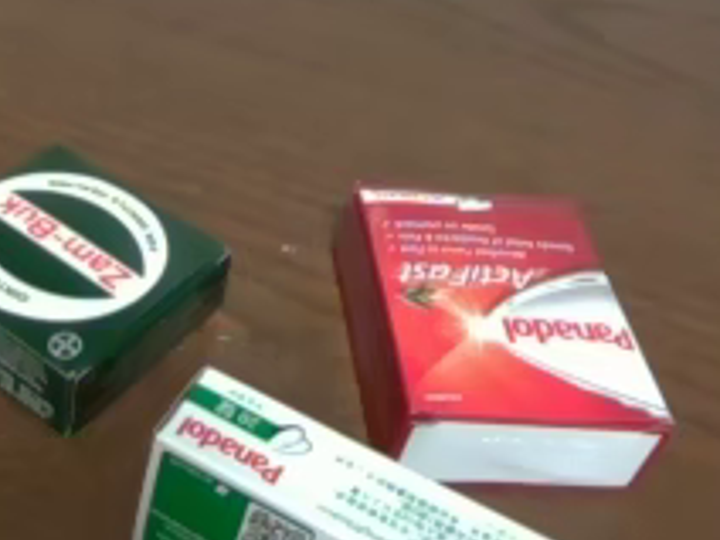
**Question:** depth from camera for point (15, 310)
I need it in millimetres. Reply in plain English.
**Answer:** The range from the camera to point (15, 310) is 265 millimetres.

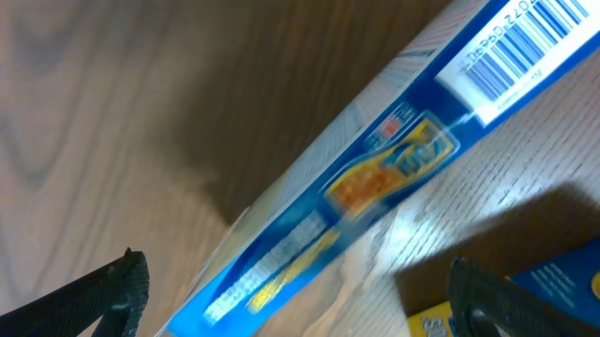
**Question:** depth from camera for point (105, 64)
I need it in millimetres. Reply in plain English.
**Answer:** The range from the camera to point (105, 64) is 191 millimetres.

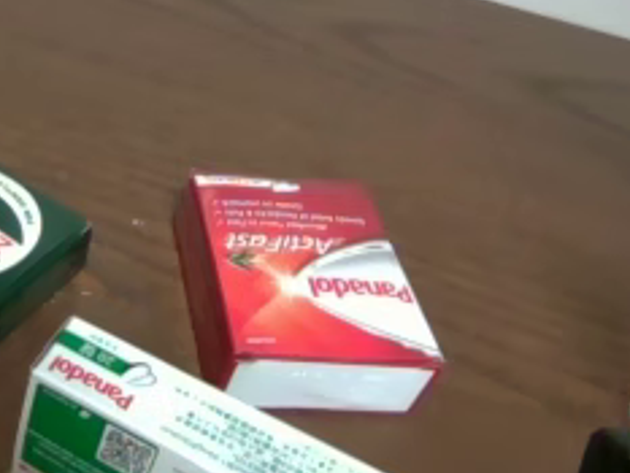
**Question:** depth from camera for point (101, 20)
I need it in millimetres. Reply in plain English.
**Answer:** The range from the camera to point (101, 20) is 442 millimetres.

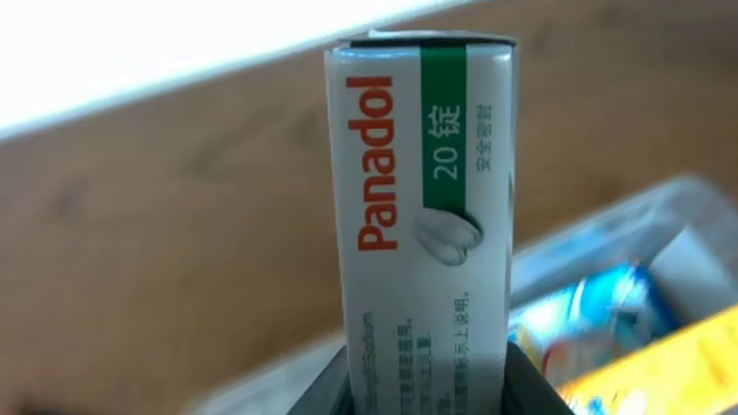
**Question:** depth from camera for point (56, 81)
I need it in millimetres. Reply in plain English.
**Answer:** The range from the camera to point (56, 81) is 450 millimetres.

